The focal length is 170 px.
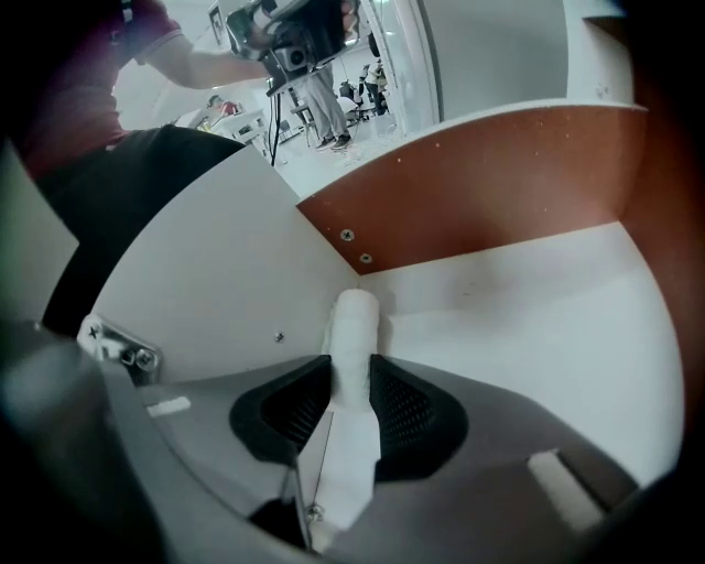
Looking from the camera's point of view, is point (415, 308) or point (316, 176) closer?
point (415, 308)

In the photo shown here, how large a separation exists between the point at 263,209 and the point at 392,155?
0.272 feet

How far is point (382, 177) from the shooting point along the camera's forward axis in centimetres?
8.9

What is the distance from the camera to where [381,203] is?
10.3cm

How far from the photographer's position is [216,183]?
0.068 meters

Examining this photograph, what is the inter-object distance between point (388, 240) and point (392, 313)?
0.061m

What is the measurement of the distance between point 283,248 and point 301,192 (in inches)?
48.68

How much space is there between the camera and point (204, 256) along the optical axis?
63 millimetres

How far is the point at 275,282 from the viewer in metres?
0.095

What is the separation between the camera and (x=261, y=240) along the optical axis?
0.090 meters

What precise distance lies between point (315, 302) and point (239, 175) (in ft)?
0.324

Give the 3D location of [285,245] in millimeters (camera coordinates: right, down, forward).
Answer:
(-43, -23, 105)

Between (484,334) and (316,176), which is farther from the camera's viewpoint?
(316,176)

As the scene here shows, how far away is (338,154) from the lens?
131.1cm

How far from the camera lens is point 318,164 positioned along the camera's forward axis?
4.392 feet

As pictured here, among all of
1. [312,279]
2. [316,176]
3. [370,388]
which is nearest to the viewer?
[370,388]

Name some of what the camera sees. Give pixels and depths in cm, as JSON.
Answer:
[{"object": "reddish-brown panel", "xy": [496, 187], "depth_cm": 7.5}]

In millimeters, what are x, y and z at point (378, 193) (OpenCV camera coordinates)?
(17, -54, 98)
